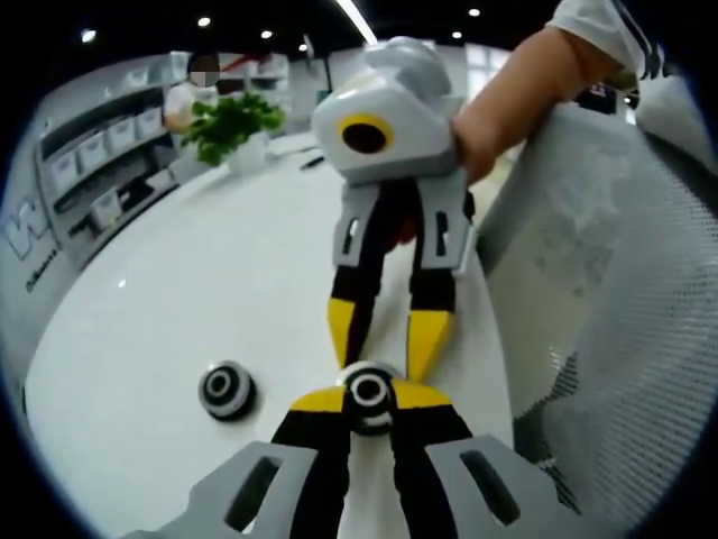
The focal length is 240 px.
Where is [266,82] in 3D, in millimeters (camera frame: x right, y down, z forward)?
(-1525, -2986, 2560)

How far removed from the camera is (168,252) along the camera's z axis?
1.072ft

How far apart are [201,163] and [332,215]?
1199 mm

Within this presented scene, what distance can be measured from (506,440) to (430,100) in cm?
19.9

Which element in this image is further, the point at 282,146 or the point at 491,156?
the point at 282,146

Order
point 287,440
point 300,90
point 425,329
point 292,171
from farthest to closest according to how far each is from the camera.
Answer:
point 300,90, point 292,171, point 425,329, point 287,440

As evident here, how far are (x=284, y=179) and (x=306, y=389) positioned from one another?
0.51 meters

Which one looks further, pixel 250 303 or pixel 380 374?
pixel 250 303

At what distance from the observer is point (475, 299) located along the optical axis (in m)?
0.19

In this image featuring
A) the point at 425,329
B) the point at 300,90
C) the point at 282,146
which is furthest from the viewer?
the point at 300,90

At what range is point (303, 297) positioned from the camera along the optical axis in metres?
0.21

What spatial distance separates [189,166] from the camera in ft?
3.06

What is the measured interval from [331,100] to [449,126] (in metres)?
0.07

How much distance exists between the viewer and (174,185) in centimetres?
164.0

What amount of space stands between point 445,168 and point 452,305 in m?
0.08

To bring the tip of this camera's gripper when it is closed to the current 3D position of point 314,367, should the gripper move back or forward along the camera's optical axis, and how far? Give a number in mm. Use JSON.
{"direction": "forward", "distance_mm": 39}

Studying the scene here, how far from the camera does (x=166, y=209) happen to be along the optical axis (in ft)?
1.95

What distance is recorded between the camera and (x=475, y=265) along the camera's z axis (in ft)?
0.71

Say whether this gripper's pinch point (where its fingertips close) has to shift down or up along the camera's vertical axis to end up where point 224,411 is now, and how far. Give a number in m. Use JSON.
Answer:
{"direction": "down", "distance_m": 0.026}

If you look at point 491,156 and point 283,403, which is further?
point 491,156

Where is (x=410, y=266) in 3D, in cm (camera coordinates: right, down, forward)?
(4.3, -0.8, 22.5)

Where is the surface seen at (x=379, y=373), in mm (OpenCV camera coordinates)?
(8, 55, 127)

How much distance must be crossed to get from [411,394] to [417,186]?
0.12 metres

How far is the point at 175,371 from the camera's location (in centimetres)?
15.0

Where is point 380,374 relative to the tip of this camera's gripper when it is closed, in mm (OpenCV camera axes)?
(5, -3, 11)

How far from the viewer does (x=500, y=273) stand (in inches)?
8.69

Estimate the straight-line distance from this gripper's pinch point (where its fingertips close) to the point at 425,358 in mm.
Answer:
32
